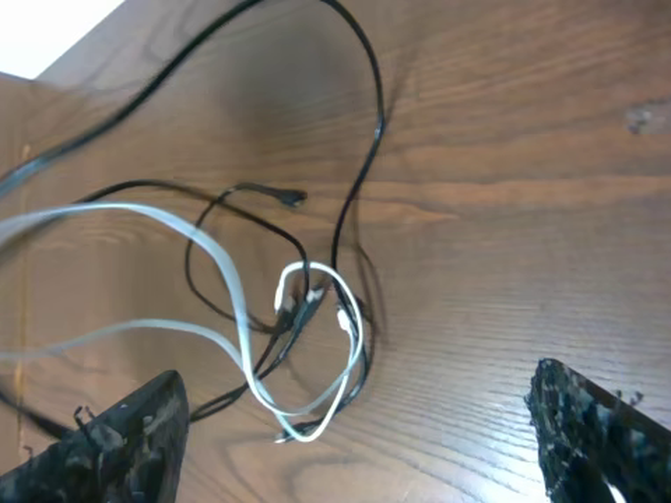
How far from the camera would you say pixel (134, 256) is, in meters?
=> ~0.607 meters
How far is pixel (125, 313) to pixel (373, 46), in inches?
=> ~19.1 inches
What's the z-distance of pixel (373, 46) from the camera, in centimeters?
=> ~34.6 centimeters
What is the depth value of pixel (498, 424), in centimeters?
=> ~27.5 centimeters
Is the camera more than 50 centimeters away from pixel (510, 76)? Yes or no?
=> no
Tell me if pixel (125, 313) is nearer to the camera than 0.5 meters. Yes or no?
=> no
